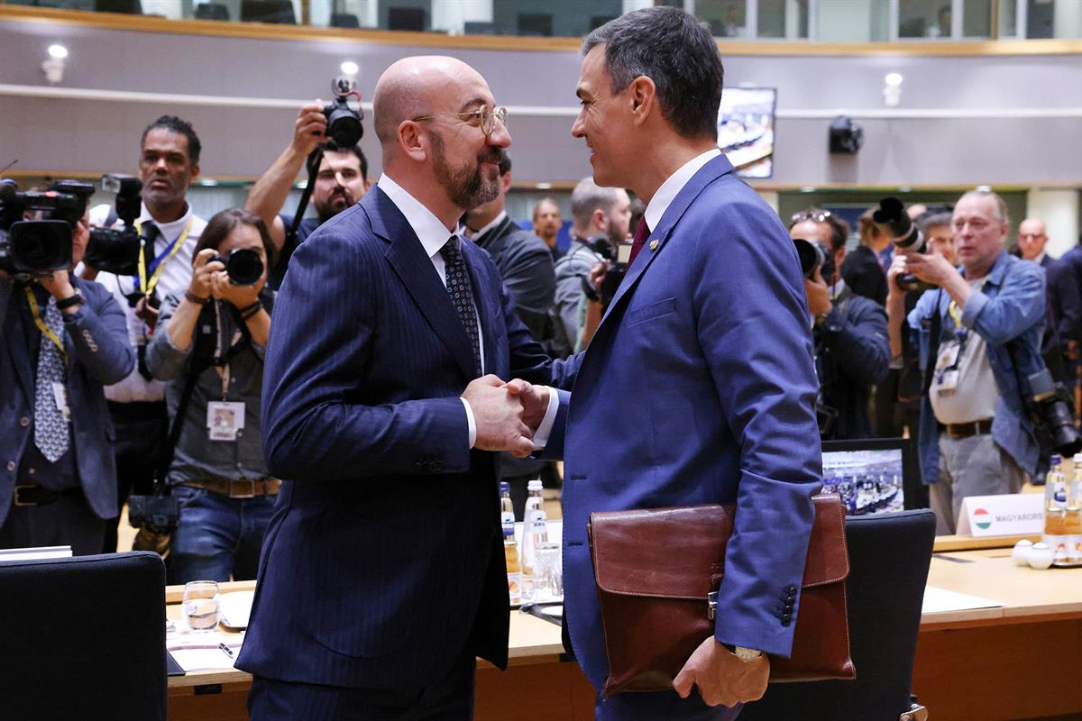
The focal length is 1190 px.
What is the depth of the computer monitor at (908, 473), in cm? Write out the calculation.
Endpoints: (829, 441), (924, 508)
Actual size ~ 32.3 cm
Size in the image = sqrt((924 - 829)**2 + (508 - 441)**2) = 116 px
Distance from the camera = focal length * actual size / size in the image = 1190 * 32.3 / 116 = 331.4 cm
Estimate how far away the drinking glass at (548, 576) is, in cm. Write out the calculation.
Endpoints: (548, 543), (549, 602)
Actual size ~ 14.2 cm
Size in the image = sqrt((549 - 548)**2 + (602 - 543)**2) = 59 px
Distance from the camera = focal length * actual size / size in the image = 1190 * 14.2 / 59 = 286.4 cm
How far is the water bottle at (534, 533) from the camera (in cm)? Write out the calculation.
Endpoints: (539, 480), (530, 575)
Actual size ~ 23.1 cm
Size in the image = sqrt((539 - 530)**2 + (575 - 480)**2) = 95 px
Distance from the camera = focal length * actual size / size in the image = 1190 * 23.1 / 95 = 289.4 cm
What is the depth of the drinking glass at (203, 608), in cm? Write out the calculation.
Endpoints: (201, 581), (201, 630)
Actual size ~ 10.5 cm
Size in the image = 630 - 581 = 49 px
Distance from the camera = focal length * actual size / size in the image = 1190 * 10.5 / 49 = 255.0 cm
